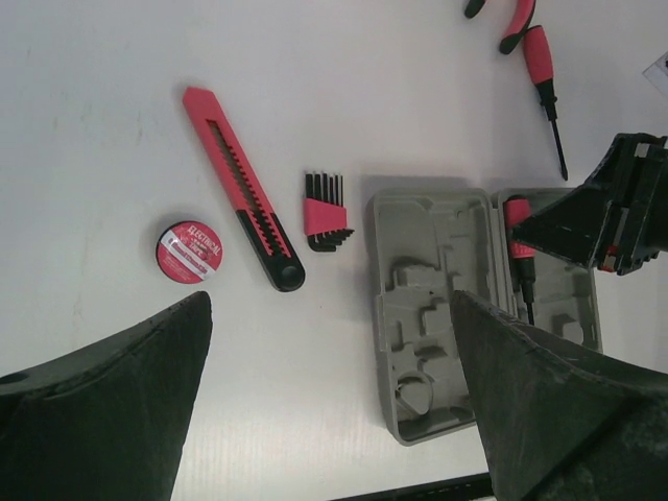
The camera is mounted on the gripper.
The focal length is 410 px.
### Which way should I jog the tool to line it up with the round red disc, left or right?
Confirmed: left.

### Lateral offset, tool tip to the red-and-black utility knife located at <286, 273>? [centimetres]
About 3.4 cm left.

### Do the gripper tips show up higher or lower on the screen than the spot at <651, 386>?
The gripper tips are higher in the photo.

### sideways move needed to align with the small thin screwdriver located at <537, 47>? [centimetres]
Probably 21.1 cm right.

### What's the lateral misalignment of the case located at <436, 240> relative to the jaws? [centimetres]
For the case: 9.1 cm right.

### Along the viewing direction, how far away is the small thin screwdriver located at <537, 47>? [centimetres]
The camera is 41.5 cm from the small thin screwdriver located at <537, 47>.

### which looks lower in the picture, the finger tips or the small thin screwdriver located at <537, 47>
The finger tips are lower in the picture.

